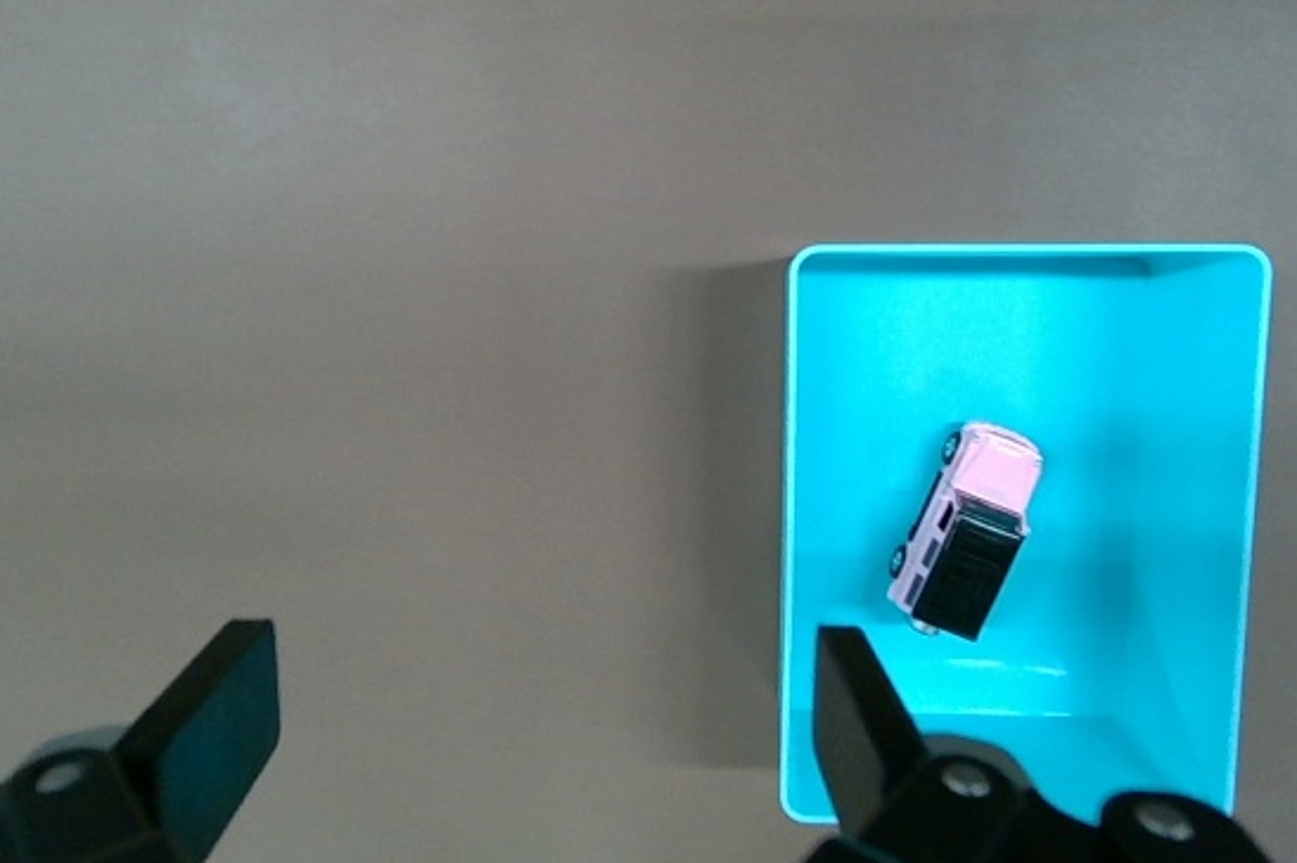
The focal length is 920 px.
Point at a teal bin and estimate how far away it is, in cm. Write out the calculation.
Location: (1117, 354)
Edges: (1019, 761), (1030, 247)
Size in pixels = sqrt((1030 - 1019)^2 + (761 - 247)^2) = 514 px
Actual size ≈ 31.7 cm
Depth = focal length * actual size / size in pixels = 920 * 31.7 / 514 = 56.7 cm
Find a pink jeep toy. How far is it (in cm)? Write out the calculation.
Location: (949, 570)
Edges: (920, 630), (1012, 432)
Size in pixels = sqrt((1012 - 920)^2 + (630 - 432)^2) = 218 px
Actual size ≈ 13.1 cm
Depth = focal length * actual size / size in pixels = 920 * 13.1 / 218 = 55.3 cm
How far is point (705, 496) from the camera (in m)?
0.59
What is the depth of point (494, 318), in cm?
59.0
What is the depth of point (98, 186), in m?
0.60
